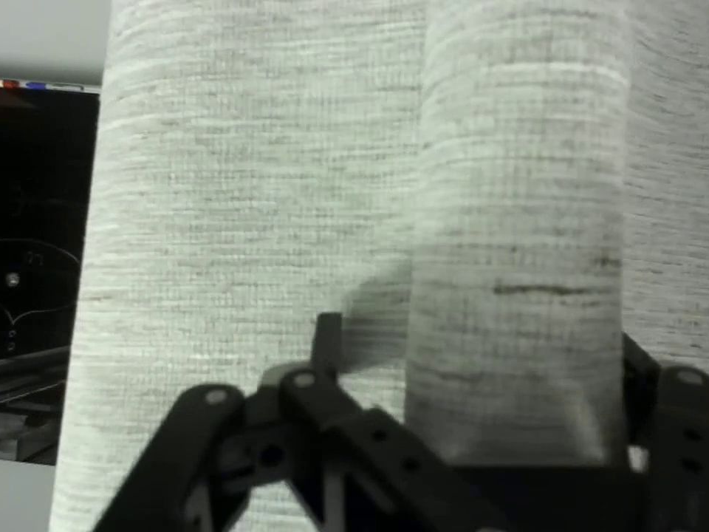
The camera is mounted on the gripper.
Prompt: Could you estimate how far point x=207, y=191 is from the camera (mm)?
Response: 180

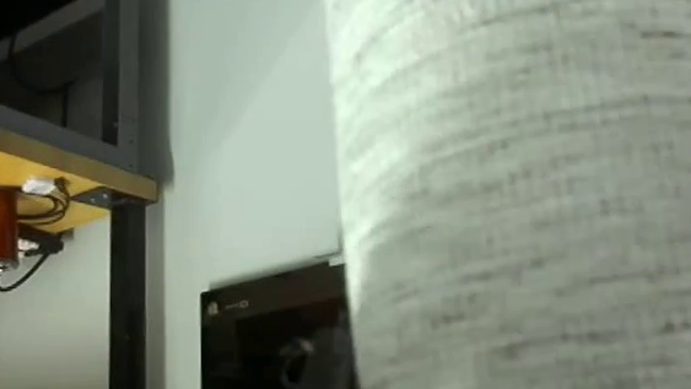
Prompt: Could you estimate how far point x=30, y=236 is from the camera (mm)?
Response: 1989

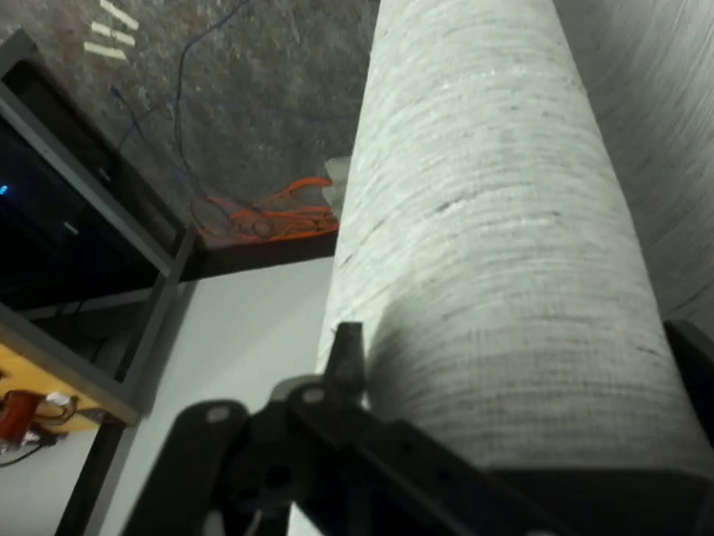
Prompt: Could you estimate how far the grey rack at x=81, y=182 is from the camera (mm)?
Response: 1778

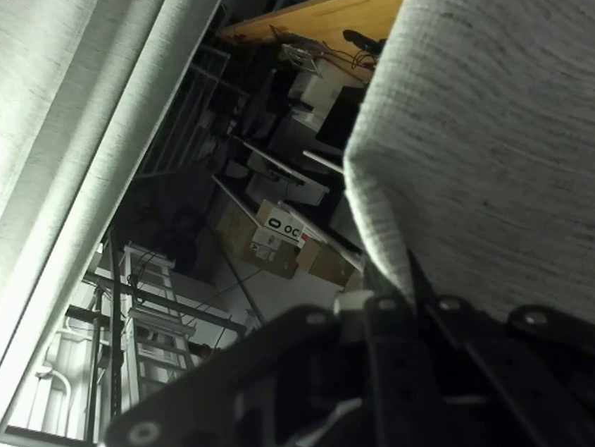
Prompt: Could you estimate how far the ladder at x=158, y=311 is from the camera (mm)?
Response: 2847

